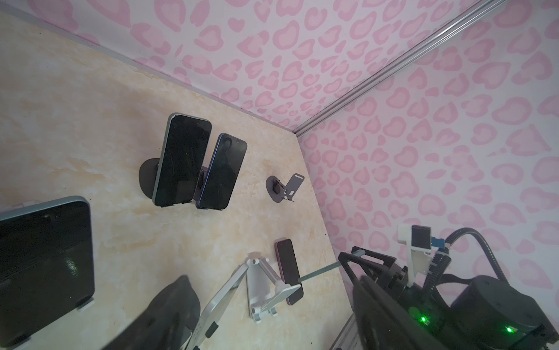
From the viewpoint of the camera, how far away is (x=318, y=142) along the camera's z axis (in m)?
0.90

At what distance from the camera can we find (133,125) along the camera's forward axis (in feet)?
1.21

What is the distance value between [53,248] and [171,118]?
0.583 ft

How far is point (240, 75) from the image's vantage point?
56.5cm

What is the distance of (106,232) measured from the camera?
28.5 cm

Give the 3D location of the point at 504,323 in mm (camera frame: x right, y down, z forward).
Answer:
(259, 153, 217)

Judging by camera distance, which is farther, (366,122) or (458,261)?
(366,122)

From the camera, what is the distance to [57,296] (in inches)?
7.94

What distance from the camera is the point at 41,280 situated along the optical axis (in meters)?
0.18

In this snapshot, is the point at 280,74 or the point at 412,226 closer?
the point at 412,226

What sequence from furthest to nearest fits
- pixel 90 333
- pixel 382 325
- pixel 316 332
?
pixel 316 332 > pixel 90 333 > pixel 382 325

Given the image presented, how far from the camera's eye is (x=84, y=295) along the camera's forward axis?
0.23 metres

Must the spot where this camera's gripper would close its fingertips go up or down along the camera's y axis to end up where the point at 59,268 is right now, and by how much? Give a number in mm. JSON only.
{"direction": "down", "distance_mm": 33}

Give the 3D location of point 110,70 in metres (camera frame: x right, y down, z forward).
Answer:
(-0.310, -0.189, 0.376)

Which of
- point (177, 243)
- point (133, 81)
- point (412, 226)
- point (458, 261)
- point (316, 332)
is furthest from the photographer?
point (458, 261)

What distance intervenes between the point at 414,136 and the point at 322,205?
16.51 inches

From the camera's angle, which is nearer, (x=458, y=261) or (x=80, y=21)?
(x=80, y=21)

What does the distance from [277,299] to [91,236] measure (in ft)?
1.04

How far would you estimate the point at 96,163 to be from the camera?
30.5 cm

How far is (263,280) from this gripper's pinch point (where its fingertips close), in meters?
0.41

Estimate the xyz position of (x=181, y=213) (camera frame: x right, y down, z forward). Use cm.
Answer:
(-17.4, 6.9, 37.5)

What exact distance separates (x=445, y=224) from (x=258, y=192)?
0.60 meters

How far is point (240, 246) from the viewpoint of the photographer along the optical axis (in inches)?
17.71

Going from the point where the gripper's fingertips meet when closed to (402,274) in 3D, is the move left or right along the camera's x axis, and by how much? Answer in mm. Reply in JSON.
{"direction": "right", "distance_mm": 212}

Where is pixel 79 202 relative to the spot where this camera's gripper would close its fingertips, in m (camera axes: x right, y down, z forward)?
(-0.172, -0.028, 0.080)

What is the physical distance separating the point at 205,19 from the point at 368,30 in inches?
17.62

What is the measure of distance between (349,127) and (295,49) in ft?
1.32
